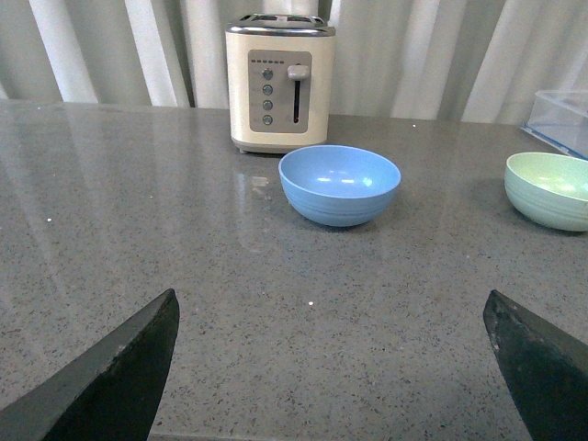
[request] For this image, is the camera closer to the point at (x=46, y=328) or not, when compared with the point at (x=178, y=71)?
[reply] yes
[request] Range to the point at (x=17, y=159)? In mm, please. Leave out the unit.
[reply] 540
[request] How much further away from here is the point at (x=535, y=140) than the point at (x=545, y=200)? In mm, please. Leave out the unit.
[reply] 307
[request] Which one is more distant from the lens: the point at (x=107, y=187) or the point at (x=141, y=156)?
[reply] point at (x=141, y=156)
